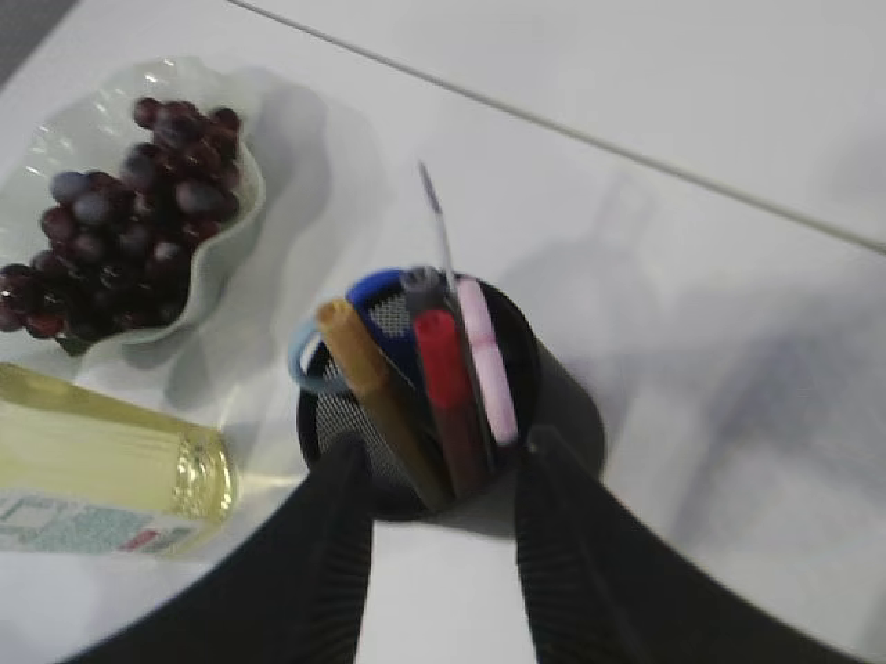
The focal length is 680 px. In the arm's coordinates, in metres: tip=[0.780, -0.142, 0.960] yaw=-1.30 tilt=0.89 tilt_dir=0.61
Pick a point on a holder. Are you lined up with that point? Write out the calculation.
Holder: pixel (547, 393)
Going straight down, the gripper lands at: (600, 525)
Gap right in the image ≈ 0.001 m
Gap up in the image ≈ 0.031 m
Image right, in the arm's axes = (cos(yaw), sin(yaw)) = (cos(-1.30), sin(-1.30)) = (0.267, -0.964)
Image up, in the arm's axes = (-sin(yaw), cos(yaw)) = (0.964, 0.267)
Move = gap right * image right + gap up * image up = 0.001 * (0.267, -0.964) + 0.031 * (0.964, 0.267) = (0.030, 0.007) m
New position = tip + move = (0.780, -0.142) + (0.030, 0.007) = (0.810, -0.135) m
Length of the move = sqrt(0.030^2 + 0.007^2) = 0.031 m
Lined up (within 0.02 m)? 0.031 >= 0.02, so no
